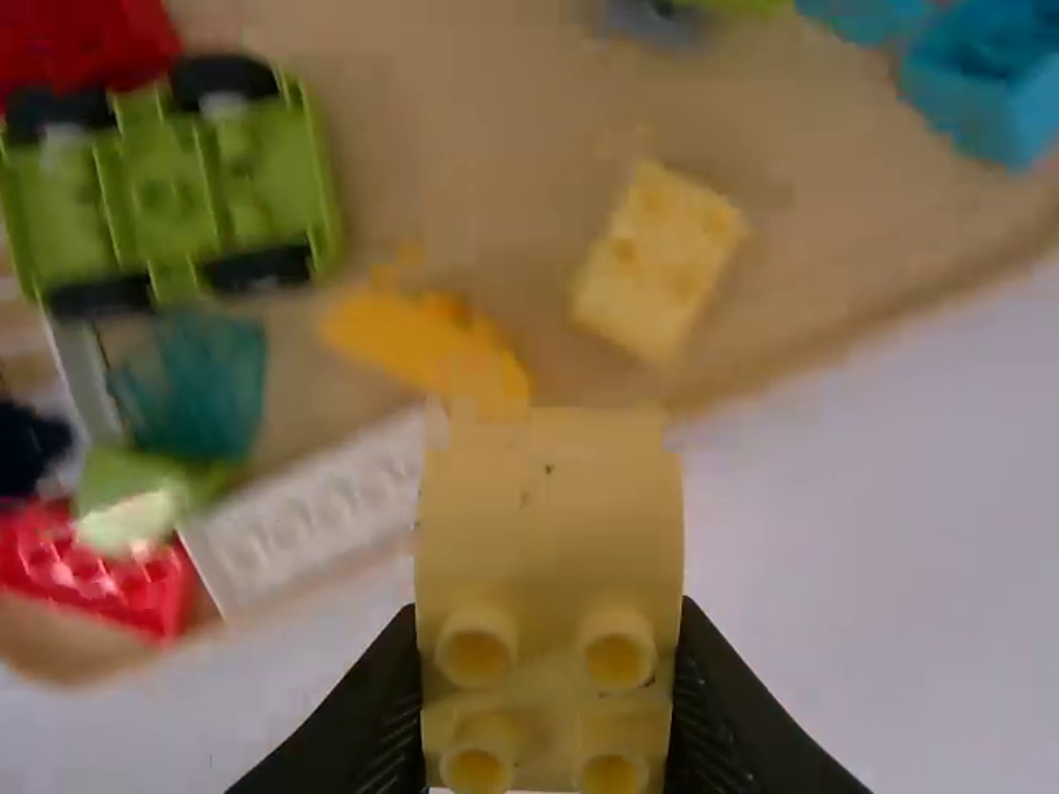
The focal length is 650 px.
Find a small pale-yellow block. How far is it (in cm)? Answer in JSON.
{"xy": [659, 262], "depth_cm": 16.9}
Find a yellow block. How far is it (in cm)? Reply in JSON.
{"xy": [546, 546], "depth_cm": 7.7}
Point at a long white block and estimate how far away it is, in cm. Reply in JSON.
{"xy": [315, 513], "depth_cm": 19.4}
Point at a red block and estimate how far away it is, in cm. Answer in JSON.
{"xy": [100, 571], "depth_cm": 19.8}
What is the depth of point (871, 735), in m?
0.20
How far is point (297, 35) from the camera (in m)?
0.19
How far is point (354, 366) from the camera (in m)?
0.20
